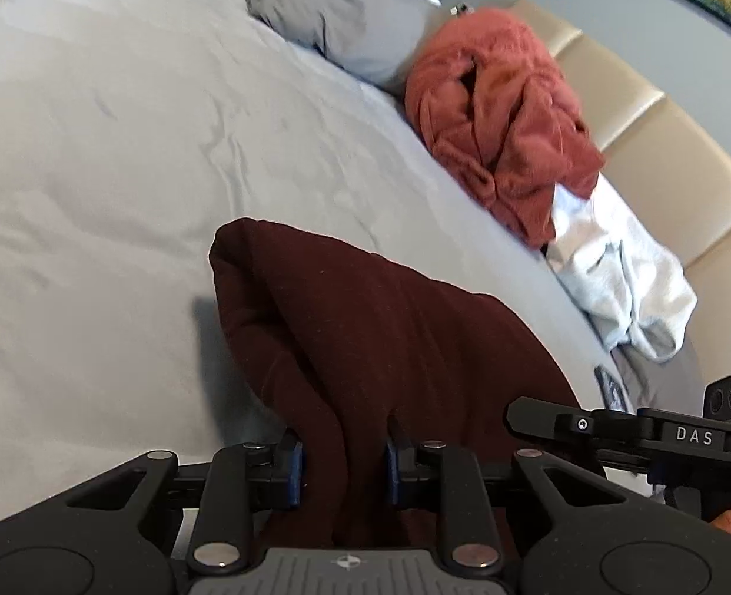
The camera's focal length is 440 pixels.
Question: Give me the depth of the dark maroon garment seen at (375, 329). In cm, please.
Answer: Depth: 15.6 centimetres.

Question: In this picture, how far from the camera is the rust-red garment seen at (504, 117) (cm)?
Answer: 61.4 centimetres from the camera.

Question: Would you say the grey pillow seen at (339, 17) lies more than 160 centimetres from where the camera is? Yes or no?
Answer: No

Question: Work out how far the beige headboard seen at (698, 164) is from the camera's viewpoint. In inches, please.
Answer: 36.8 inches from the camera.

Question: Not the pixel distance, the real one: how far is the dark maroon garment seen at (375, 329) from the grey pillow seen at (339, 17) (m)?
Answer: Around 0.744 metres, point to point.

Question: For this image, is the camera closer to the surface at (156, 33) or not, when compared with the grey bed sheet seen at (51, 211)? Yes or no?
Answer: No

